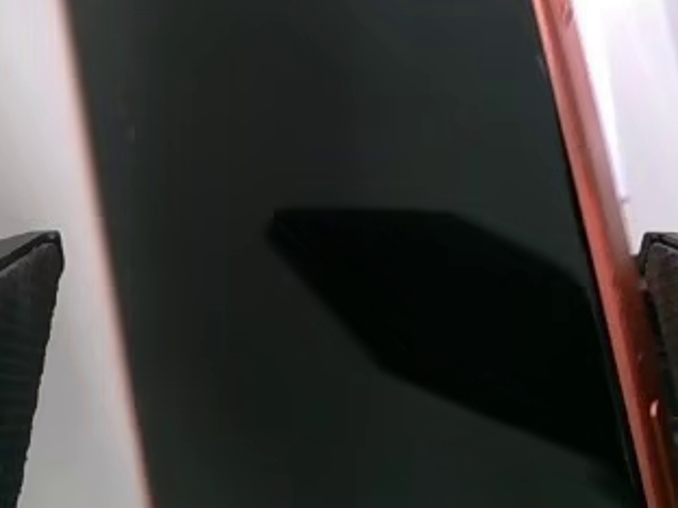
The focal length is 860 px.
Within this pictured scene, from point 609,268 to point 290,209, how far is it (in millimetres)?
40

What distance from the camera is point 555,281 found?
99 millimetres

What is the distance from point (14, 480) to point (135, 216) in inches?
1.93

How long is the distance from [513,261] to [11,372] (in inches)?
2.22

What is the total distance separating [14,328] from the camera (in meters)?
0.085

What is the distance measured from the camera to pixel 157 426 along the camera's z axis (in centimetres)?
12.6

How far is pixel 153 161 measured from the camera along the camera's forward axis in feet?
0.407

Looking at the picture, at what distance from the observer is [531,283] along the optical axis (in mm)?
100

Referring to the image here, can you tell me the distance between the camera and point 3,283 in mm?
81

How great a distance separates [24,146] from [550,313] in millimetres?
76

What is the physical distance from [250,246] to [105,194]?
2.8 centimetres

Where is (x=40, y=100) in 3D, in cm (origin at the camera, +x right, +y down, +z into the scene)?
(-4.5, -2.3, 12.4)

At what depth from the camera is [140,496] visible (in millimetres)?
124

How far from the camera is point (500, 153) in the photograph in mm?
100

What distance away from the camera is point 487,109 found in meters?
0.100

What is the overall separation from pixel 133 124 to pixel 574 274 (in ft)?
0.219

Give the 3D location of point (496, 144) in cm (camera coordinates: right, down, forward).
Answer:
(1.8, -1.3, 10.0)

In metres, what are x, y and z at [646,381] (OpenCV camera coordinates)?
(0.034, 0.014, 0.098)
